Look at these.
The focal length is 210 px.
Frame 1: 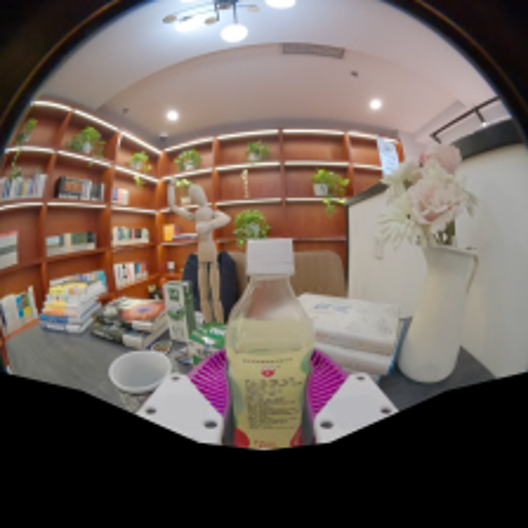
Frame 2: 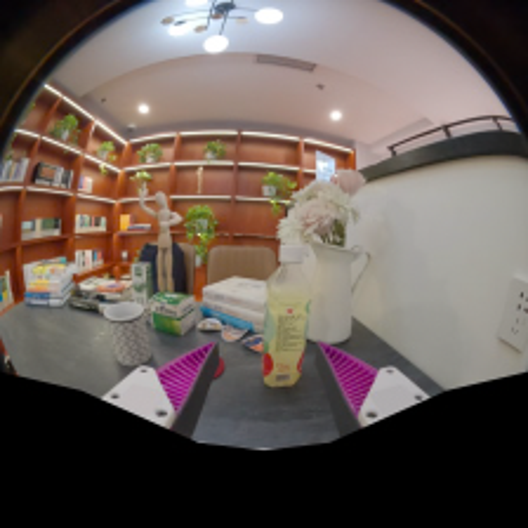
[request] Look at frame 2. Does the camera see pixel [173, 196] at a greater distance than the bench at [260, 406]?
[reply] Yes
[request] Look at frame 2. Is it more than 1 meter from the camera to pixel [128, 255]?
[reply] Yes
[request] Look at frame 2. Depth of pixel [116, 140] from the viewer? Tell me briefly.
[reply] 1.78 meters, roughly.
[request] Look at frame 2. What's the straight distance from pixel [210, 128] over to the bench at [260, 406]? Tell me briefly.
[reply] Best guess: 2.83 meters.
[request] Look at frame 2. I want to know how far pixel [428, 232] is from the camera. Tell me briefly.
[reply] Pixel [428, 232] sits about 0.29 meters away.
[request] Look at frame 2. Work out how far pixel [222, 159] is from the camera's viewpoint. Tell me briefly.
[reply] About 2.35 meters.
